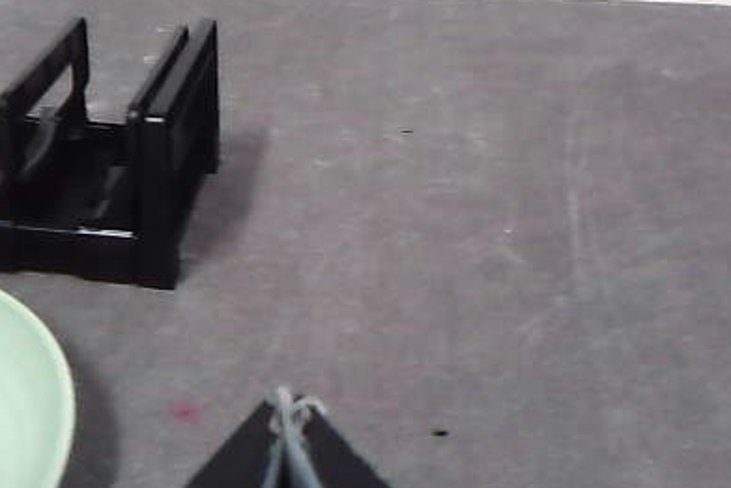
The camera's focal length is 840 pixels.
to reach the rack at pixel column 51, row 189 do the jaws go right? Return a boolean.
false
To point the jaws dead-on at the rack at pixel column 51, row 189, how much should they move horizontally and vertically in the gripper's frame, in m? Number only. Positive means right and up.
[-0.114, -0.043]
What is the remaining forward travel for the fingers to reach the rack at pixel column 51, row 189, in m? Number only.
0.270
